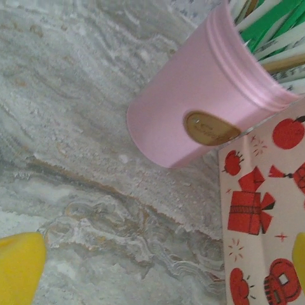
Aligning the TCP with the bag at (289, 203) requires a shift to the right.
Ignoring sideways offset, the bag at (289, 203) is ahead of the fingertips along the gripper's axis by 5 inches.
